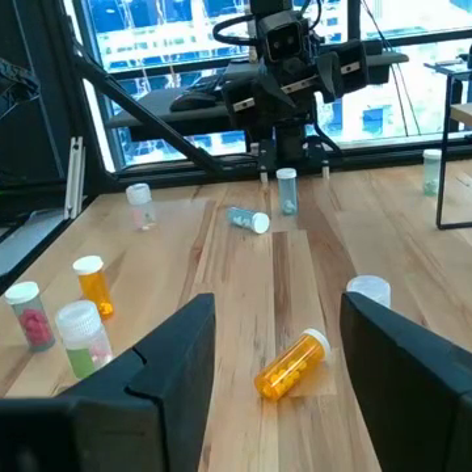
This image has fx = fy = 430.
- For horizontal centring in the photo, must the white cap at 24,290 travel left or right?
= right
- Which side of the orange bottle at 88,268 are the jaws on in the picture, left or right?
= right
- If the gripper moves 0.53 m straight forward, do its fingertips undershoot the position level with the orange bottle? Answer yes or no.
= no
